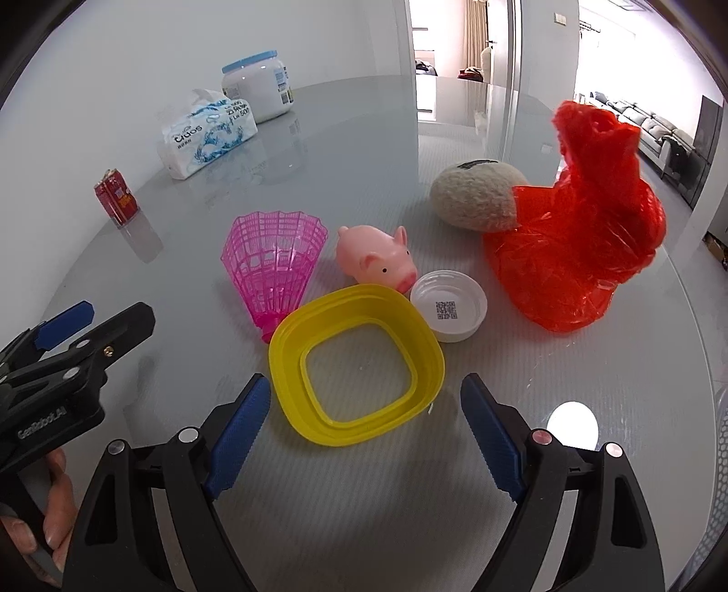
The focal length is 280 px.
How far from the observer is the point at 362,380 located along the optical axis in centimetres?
13.1

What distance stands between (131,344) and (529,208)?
185 mm

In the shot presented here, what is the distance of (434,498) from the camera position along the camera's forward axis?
0.10 meters

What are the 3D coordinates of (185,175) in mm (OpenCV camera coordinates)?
(-279, -210, 330)

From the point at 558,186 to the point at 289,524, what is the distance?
174 mm

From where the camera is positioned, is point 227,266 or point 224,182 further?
point 224,182

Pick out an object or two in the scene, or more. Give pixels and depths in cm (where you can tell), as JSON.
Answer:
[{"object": "crumpled red plastic bag", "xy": [578, 232], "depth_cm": 7.5}, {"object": "grey felt ball", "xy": [476, 194], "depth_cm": 14.1}, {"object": "grey glass table", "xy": [568, 387]}, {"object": "white cap", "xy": [448, 310], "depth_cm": 14.5}, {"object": "pink shuttlecock", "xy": [272, 262], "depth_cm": 14.1}, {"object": "pink rubber pig", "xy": [377, 262], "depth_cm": 13.9}]

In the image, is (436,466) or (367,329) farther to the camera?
(367,329)

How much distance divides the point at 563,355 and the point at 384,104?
52.5cm

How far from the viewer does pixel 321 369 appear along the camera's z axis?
13.6 centimetres

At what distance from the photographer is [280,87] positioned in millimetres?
413

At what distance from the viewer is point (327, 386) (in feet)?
0.43

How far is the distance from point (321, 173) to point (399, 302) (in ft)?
0.65

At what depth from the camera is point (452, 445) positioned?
108 mm

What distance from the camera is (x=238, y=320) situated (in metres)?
0.16

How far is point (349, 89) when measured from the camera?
57.5cm

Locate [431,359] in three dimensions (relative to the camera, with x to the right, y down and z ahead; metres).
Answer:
(0.028, 0.021, 0.118)

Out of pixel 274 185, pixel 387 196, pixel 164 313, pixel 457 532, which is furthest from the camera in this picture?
pixel 274 185
